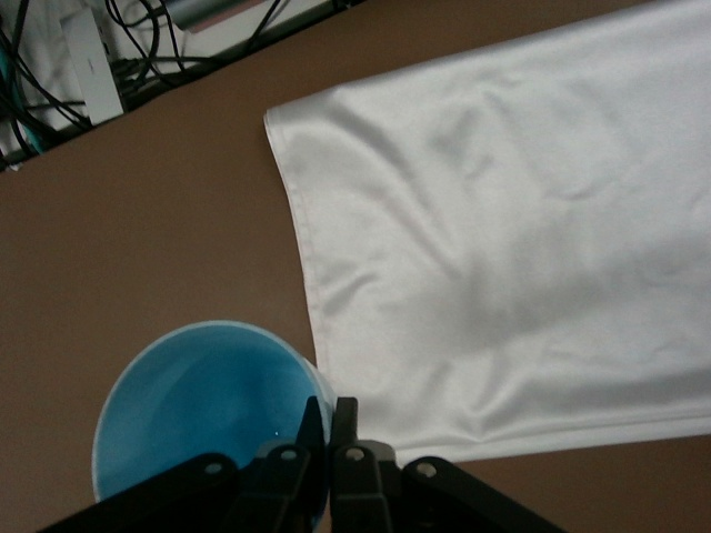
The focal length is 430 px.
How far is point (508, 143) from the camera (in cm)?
37.3
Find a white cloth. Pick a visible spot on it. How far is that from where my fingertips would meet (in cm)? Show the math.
Where the fingertips would meet: at (331, 433), depth ~ 16.4 cm
White cloth: at (499, 245), depth ~ 37.4 cm
Ahead = object depth - fingertip depth = 37.4 - 16.4 = 21.0 cm
Right of the fingertips ~ 13.2 cm
Down from the fingertips ~ -8.4 cm
Straight-line distance = sqrt(ahead**2 + right**2 + down**2) = sqrt(21.0**2 + 13.2**2 + (-8.4)**2) = 26.2 cm
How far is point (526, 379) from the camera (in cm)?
36.7
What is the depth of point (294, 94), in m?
0.41
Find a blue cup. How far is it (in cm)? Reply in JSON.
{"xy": [201, 405], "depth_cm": 17.8}
